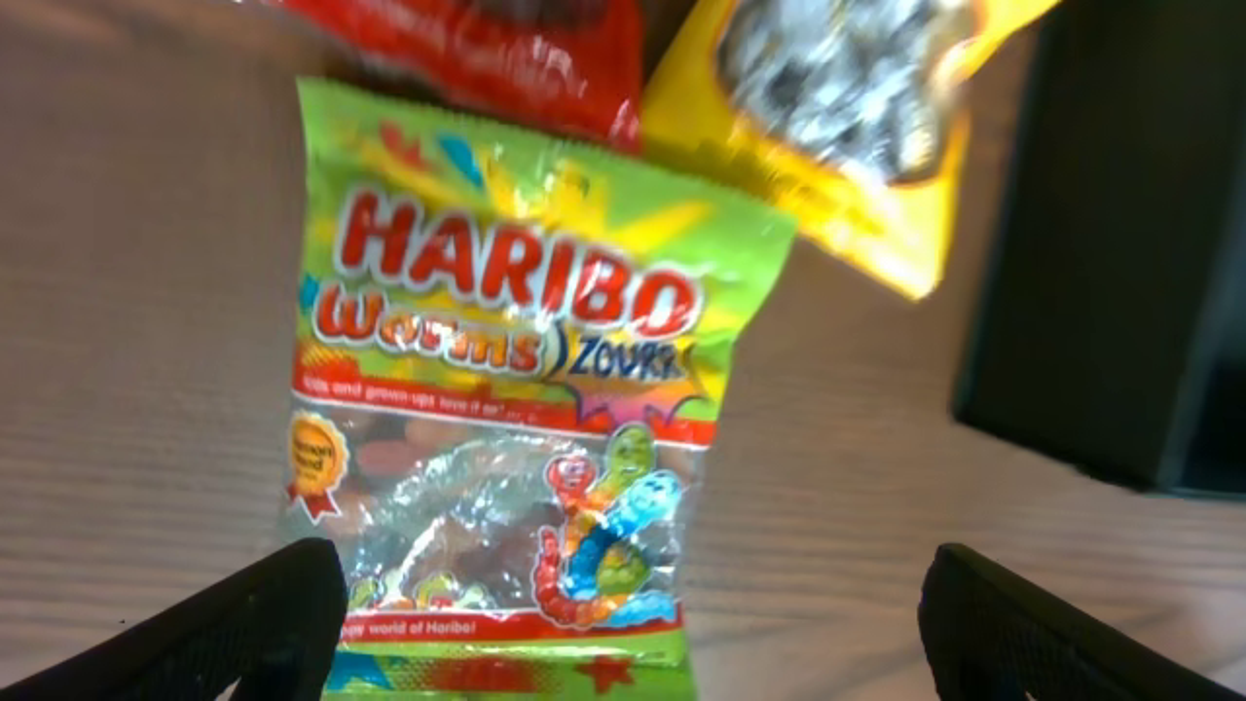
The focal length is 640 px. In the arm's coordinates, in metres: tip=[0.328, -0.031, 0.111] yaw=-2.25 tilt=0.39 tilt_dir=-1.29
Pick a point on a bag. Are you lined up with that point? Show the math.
Bag: pixel (516, 392)
Where the gripper would land: (548, 417)
Gap right in the image ≈ -0.009 m
Gap up in the image ≈ 0.008 m
Image right, in the arm's axes = (cos(yaw), sin(yaw)) = (cos(-2.25), sin(-2.25)) = (-0.628, -0.778)
Image up, in the arm's axes = (-sin(yaw), cos(yaw)) = (0.778, -0.628)
Move = gap right * image right + gap up * image up = -0.009 * (-0.628, -0.778) + 0.008 * (0.778, -0.628) = (0.012, 0.002) m
Goal = tip + move = (0.328, -0.031) + (0.012, 0.002) = (0.340, -0.029) m
Distance to move = sqrt(0.012^2 + 0.002^2) = 0.012 m
Lined up (within 0.02 m)? 0.012 < 0.02, so yes
